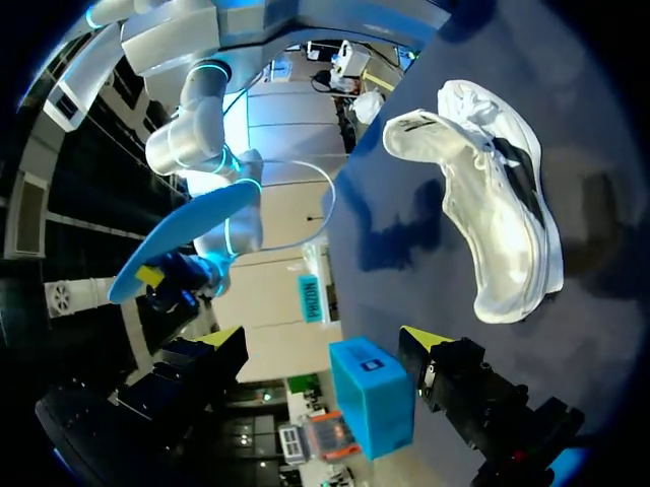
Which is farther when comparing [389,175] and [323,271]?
[323,271]

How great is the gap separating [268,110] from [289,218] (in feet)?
4.687

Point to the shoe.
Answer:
[499,214]

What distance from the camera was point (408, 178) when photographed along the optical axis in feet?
1.292

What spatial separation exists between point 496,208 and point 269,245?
221.6 centimetres

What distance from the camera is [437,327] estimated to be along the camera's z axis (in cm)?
35.6

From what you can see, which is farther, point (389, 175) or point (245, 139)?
point (245, 139)

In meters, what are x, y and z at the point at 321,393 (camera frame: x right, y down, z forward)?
(-0.055, 4.213, 5.231)

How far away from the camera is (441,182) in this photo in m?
0.308

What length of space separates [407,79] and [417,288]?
0.436 m

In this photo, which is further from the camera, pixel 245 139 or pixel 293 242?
pixel 293 242

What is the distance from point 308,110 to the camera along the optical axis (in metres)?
2.314

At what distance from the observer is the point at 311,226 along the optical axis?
7.591 feet

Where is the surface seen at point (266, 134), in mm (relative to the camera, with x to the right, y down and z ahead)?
(-661, -1331, 2190)

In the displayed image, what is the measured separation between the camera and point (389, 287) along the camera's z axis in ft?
1.773

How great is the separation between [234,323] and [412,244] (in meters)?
2.419

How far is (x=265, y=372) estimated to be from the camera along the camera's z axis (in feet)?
7.889

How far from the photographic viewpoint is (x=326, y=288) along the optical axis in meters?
1.940
